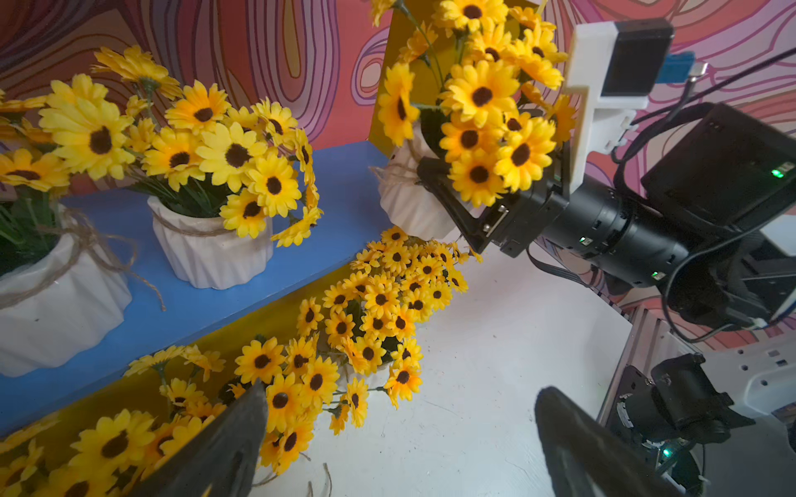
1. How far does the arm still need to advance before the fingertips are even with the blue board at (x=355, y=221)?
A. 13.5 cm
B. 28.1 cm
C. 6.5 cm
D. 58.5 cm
B
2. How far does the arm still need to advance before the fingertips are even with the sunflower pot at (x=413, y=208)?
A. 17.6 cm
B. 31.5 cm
A
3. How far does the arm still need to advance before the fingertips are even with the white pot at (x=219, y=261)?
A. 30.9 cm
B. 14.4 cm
B
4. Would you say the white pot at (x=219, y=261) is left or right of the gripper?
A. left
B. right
A
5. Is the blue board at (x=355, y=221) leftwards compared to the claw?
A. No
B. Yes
B
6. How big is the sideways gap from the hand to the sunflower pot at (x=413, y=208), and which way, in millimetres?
right by 12 mm
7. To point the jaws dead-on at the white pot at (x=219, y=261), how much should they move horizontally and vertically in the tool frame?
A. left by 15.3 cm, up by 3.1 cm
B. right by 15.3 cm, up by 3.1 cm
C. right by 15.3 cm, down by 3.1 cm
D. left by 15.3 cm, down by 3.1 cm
D
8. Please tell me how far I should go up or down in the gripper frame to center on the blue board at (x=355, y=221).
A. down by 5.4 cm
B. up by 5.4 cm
A
